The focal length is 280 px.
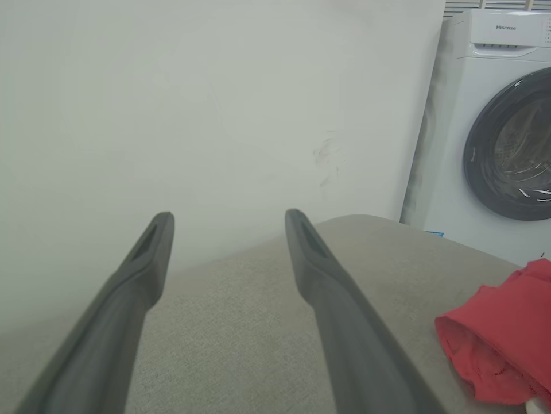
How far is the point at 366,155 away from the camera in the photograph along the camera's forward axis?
3.061 ft

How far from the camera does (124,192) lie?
47.5cm

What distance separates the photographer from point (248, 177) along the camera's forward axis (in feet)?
2.144

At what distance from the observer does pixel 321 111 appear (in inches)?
29.39

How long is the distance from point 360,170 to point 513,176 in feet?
1.957

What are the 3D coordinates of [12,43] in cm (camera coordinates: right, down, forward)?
(-35.0, -21.9, 31.8)

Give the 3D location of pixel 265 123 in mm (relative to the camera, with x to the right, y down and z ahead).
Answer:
(-25, -192, 639)

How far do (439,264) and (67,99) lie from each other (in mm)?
624

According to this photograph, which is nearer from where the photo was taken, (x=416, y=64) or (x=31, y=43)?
(x=31, y=43)

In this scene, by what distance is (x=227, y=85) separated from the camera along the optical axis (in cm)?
54.8

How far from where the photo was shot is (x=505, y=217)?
3.566 feet

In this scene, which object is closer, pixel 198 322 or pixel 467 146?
pixel 198 322

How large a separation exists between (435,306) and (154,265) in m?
0.388

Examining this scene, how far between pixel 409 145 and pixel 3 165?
3.804 ft

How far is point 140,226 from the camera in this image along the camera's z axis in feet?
1.685

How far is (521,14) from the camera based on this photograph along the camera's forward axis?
84.7cm

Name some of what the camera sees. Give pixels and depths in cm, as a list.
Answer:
- white washer [526,138]: 103.1 cm
- plain pale wall [107,115]: 42.2 cm

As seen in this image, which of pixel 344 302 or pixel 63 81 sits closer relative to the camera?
pixel 344 302
